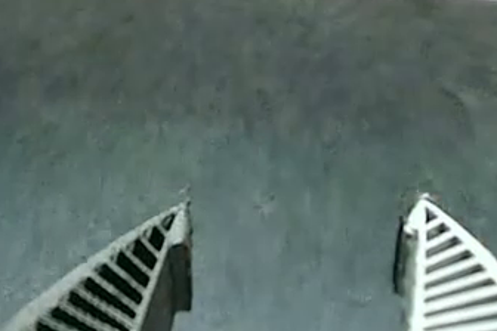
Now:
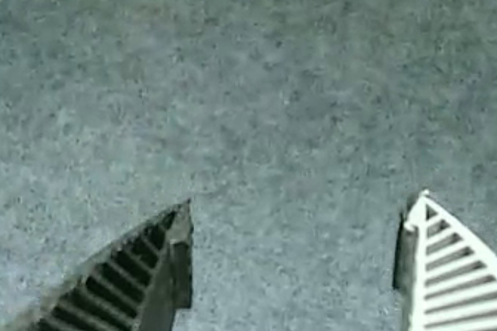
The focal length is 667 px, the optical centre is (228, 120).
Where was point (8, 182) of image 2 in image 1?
hidden
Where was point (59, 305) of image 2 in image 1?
on the gripper
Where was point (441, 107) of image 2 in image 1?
hidden
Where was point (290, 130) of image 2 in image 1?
[283, 273]
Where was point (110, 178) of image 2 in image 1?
hidden
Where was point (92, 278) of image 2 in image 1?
on the gripper
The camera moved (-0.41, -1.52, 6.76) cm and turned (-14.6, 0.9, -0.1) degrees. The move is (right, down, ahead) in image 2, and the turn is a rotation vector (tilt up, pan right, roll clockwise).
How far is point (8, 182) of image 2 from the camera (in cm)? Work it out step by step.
Same point in image 1: hidden, so can't triangulate
Depth by eye ≈ 30.3 cm
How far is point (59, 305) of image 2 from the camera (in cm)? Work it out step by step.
Same point in image 1: it moves with the camera, so can't triangulate
Depth by eye ≈ 10.2 cm
